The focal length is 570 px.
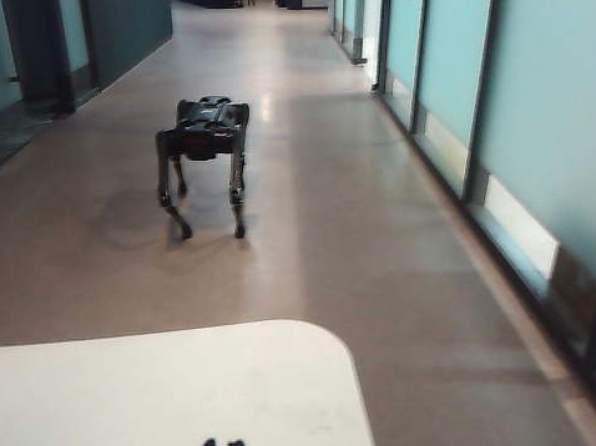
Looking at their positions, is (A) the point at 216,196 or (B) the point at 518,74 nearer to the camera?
(B) the point at 518,74

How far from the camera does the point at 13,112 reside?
3.079 meters

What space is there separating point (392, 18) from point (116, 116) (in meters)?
1.834

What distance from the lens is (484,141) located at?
2150 mm

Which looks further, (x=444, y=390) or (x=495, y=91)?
(x=495, y=91)

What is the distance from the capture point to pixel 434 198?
7.744ft

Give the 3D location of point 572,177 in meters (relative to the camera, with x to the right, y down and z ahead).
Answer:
(0.719, -0.118, 1.522)

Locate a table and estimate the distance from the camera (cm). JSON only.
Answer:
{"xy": [36, 434], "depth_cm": 31.3}

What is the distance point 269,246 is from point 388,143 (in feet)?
4.070

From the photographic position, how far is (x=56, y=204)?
2293 millimetres

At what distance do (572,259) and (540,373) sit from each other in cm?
33.4

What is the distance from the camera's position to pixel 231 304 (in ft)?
5.453

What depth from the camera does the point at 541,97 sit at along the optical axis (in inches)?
66.69

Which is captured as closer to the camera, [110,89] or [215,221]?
[215,221]

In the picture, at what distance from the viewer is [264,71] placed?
4.382 metres

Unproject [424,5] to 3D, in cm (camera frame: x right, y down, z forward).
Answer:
(63.2, -108.8, 292.0)

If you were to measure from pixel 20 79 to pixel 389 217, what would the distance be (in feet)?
7.511

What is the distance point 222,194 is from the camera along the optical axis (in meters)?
2.384
